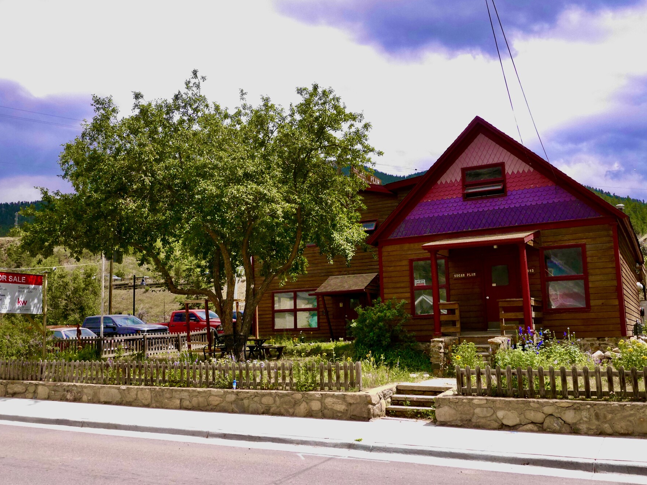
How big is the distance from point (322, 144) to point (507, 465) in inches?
485

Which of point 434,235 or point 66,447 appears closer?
point 66,447

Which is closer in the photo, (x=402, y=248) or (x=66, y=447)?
(x=66, y=447)

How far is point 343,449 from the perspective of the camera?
28.0ft

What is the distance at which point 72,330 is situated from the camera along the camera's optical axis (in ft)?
91.8

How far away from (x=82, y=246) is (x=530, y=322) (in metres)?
14.5

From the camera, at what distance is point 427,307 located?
18.7m

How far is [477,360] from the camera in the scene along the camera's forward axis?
12.0m

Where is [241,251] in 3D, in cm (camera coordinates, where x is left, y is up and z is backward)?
(292, -33, -1924)

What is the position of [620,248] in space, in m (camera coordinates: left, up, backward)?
(-9.37, -0.18, -17.42)

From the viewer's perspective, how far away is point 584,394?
922 cm

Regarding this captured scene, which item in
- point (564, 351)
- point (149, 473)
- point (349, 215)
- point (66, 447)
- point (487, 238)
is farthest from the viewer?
point (349, 215)

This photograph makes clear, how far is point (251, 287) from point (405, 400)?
9612 mm

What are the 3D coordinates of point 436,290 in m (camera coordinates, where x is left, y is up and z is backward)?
(-3.49, -1.48, -16.80)

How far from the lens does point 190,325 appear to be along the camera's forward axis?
96.3 ft

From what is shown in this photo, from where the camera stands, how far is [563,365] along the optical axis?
1014 cm

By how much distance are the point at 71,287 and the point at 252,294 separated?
30.0 metres

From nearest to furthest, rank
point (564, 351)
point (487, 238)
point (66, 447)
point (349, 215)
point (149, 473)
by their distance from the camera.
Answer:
point (149, 473), point (66, 447), point (564, 351), point (487, 238), point (349, 215)

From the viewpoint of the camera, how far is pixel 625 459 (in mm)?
7192

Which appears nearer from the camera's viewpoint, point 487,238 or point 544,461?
point 544,461

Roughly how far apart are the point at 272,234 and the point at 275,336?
333 inches

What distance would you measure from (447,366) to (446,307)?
7.78 ft

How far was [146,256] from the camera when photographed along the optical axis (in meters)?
19.8
